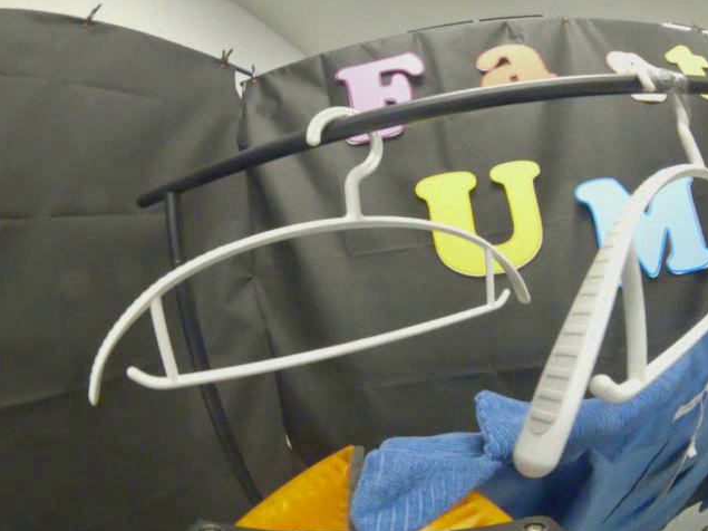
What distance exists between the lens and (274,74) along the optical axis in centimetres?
112.8

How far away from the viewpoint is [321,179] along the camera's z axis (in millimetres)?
1039

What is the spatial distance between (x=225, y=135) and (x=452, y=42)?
814 mm

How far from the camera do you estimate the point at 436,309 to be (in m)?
0.853

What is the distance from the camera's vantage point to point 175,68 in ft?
3.019

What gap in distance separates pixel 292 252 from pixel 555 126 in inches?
33.30

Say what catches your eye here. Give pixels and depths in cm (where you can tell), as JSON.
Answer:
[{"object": "black rail", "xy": [505, 100], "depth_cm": 21.5}, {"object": "white hanger", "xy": [640, 302]}, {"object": "blue garment", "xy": [640, 447]}]

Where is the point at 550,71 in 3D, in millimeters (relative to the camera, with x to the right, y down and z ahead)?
(563, -642, 775)

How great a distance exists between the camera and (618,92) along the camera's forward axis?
0.174 meters

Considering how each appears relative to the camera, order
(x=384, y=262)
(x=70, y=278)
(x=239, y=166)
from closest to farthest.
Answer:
(x=239, y=166), (x=70, y=278), (x=384, y=262)

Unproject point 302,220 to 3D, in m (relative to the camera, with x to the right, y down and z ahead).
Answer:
(-0.154, -0.153, 1.049)

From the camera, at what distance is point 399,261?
35.71 inches

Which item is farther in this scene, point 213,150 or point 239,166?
point 213,150

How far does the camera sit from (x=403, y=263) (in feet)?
2.964

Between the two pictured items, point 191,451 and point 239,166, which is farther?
point 191,451

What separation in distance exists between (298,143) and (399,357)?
2.334 feet

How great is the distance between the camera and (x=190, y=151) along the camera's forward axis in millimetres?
954

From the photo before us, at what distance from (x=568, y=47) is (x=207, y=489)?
5.827 ft
